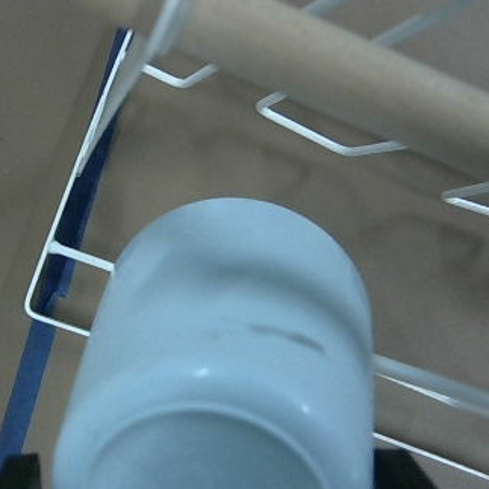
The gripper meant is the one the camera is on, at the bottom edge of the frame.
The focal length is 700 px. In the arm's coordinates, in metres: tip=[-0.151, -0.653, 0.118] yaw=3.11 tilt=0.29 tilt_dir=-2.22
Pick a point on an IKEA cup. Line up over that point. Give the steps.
IKEA cup: pixel (215, 394)
Spot straight below the gripper: (203, 480)
Offset right in the picture: about -0.009 m
Offset up in the picture: about 0.025 m
Picture right, in the arm's axes = (cos(yaw), sin(yaw)) = (cos(3.11), sin(3.11)) = (-1.000, 0.032)
Picture up, in the arm's axes = (-sin(yaw), cos(yaw)) = (-0.032, -1.000)
Move = offset right * picture right + offset up * picture up = -0.009 * (-1.000, 0.032) + 0.025 * (-0.032, -1.000) = (0.008, -0.025) m
New position = tip + move = (-0.151, -0.653) + (0.008, -0.025) = (-0.143, -0.678) m
Length of the move = sqrt(0.008^2 + (-0.025)^2) = 0.026 m
Lined up before moving (within 0.02 m)? 0.026 >= 0.02, so no
